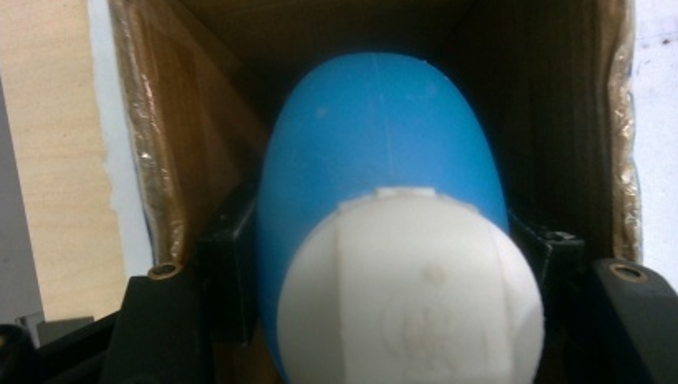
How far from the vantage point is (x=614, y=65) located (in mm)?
70

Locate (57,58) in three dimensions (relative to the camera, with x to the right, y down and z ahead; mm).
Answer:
(-208, -98, 261)

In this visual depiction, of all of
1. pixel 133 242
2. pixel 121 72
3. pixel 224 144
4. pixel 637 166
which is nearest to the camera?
pixel 121 72

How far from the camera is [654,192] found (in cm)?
22.8

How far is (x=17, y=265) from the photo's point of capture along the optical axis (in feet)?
2.016

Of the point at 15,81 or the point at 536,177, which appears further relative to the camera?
the point at 15,81

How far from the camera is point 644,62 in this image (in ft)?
0.735

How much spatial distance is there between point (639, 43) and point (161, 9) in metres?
0.273

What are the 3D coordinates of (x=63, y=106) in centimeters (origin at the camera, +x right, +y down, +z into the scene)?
(-20.5, -6.3, 26.3)

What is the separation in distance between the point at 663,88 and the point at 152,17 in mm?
286

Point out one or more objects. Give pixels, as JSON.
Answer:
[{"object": "blue bottle", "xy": [374, 148]}, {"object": "white cap", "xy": [410, 297]}]

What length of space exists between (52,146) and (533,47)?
318 millimetres

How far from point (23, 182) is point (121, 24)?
28.1 cm

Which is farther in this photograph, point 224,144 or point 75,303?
point 75,303

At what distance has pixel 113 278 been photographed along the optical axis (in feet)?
0.881

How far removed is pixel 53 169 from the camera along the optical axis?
267mm

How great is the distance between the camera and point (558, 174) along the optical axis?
8.2 centimetres

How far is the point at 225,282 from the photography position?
2.64 inches
